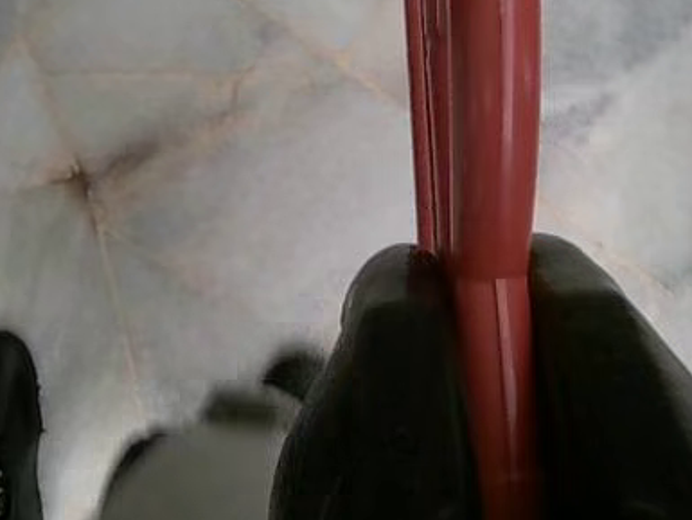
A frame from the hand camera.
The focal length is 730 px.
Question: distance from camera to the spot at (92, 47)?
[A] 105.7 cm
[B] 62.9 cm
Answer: B

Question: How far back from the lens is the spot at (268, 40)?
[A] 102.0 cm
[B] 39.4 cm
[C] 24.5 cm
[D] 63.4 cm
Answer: D

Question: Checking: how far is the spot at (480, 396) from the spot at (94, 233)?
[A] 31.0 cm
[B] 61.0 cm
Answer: B

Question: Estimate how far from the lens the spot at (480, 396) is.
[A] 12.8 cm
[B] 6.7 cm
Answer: B

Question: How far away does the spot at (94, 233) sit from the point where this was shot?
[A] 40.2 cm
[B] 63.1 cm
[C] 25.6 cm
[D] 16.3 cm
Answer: B

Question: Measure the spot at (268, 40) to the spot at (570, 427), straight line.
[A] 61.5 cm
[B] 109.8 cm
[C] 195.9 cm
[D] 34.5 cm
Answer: A

